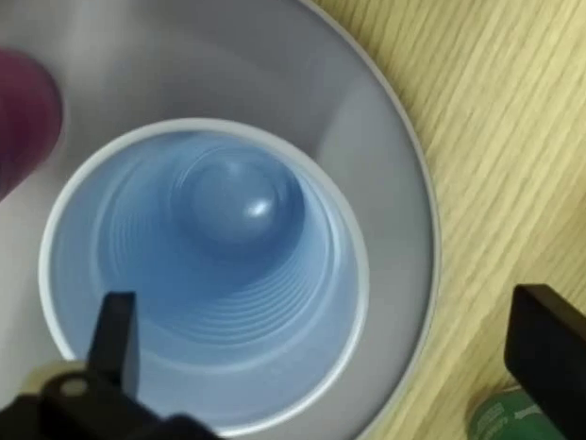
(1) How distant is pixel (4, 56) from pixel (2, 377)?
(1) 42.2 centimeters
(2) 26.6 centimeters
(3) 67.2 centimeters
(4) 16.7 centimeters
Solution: (4) 16.7 centimeters
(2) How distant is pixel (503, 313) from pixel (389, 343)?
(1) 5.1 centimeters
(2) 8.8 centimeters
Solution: (1) 5.1 centimeters
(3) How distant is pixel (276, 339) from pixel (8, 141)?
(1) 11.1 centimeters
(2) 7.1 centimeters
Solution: (1) 11.1 centimeters
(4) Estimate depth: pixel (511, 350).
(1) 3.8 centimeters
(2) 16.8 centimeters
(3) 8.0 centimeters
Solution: (2) 16.8 centimeters
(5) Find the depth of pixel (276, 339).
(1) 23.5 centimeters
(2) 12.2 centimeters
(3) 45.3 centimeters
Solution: (1) 23.5 centimeters
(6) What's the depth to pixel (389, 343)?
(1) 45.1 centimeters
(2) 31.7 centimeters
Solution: (2) 31.7 centimeters
